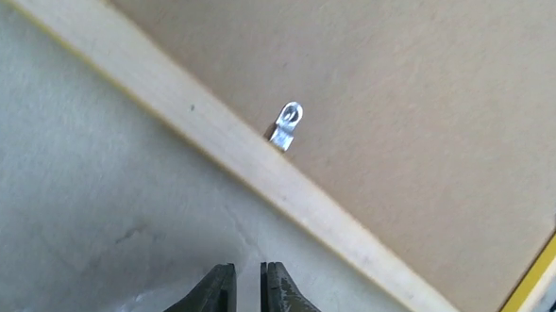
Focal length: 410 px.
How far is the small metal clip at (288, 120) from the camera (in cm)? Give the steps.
Actual span ≈ 1.6 cm
Opposite edges: (275, 146), (297, 103)
Span in pixels = √((297 - 275)² + (146 - 103)²) = 48 px
Depth = focal length × actual span / span in pixels = 410 × 1.6 / 48 = 13.7 cm
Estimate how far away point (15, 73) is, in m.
0.107
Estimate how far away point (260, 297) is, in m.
0.168
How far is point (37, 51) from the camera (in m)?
0.108
